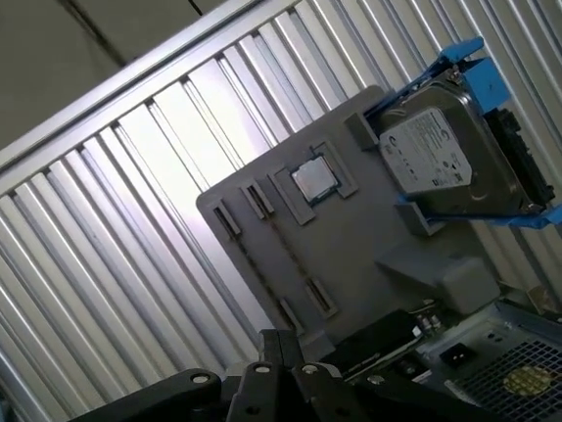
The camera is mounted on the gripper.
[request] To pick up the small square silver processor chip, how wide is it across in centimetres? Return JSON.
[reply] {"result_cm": 3.3}
